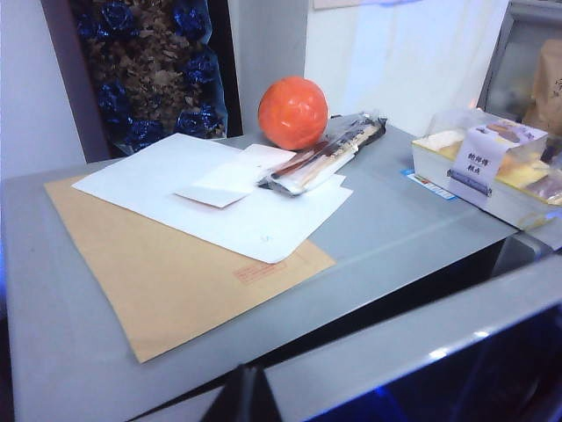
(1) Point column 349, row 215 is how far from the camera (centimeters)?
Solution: Its depth is about 33.6 centimeters.
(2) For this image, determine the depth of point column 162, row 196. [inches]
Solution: Maybe 13.5 inches.
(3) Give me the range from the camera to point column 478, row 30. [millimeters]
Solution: 851 millimeters from the camera.
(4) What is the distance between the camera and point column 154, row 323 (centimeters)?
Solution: It's roughly 23.1 centimeters from the lens.
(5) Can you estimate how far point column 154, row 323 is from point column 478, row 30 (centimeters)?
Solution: About 90.3 centimeters apart.
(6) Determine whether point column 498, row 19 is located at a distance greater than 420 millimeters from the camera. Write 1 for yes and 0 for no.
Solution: 1
